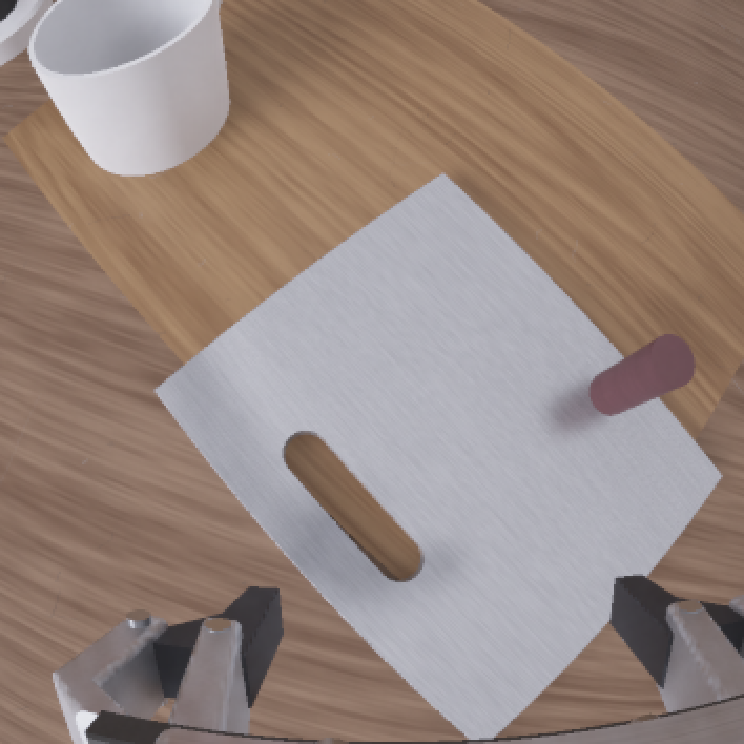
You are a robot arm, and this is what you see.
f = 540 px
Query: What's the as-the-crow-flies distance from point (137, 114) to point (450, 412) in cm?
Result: 18.7 centimetres.
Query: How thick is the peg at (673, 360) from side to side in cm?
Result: 2.0 centimetres.
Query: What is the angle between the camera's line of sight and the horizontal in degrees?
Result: 74°.
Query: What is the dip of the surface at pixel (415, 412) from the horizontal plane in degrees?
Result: 0°.
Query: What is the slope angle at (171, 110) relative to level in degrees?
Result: 88°.
